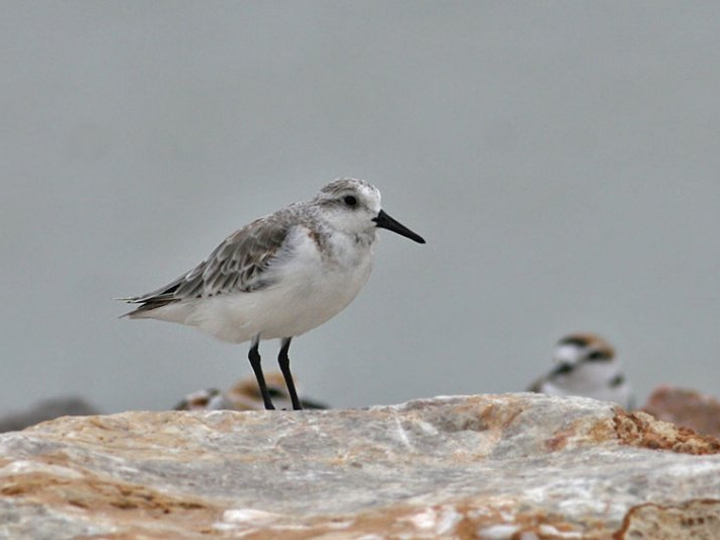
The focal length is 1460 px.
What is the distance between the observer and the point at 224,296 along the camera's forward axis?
12954 millimetres

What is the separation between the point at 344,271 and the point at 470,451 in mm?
3951

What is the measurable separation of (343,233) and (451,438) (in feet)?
12.7

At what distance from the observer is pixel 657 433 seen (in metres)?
8.35

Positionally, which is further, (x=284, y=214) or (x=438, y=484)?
(x=284, y=214)

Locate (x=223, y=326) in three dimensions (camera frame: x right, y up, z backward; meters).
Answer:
(-1.22, -0.50, -13.04)

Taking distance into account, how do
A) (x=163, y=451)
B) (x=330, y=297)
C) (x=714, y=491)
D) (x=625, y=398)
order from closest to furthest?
(x=714, y=491)
(x=163, y=451)
(x=330, y=297)
(x=625, y=398)

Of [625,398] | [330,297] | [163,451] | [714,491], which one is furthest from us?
[625,398]

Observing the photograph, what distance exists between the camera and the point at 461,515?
6591mm

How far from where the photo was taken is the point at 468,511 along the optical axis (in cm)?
662

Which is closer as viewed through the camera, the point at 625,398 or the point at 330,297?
the point at 330,297

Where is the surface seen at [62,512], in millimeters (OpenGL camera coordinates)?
(-1364, -1109, -6721)

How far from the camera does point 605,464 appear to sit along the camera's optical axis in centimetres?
748

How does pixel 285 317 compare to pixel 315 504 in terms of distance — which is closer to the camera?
pixel 315 504

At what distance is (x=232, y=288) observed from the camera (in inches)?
506

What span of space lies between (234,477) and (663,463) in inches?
86.1

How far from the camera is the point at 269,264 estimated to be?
1237 cm

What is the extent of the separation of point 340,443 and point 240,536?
186 centimetres

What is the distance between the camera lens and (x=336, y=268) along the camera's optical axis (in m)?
12.1

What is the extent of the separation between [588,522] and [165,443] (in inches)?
107

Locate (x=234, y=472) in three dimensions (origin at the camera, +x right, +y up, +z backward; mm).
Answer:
(-659, -1063, -7692)

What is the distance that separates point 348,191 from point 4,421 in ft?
35.8

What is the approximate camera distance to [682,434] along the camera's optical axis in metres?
8.44
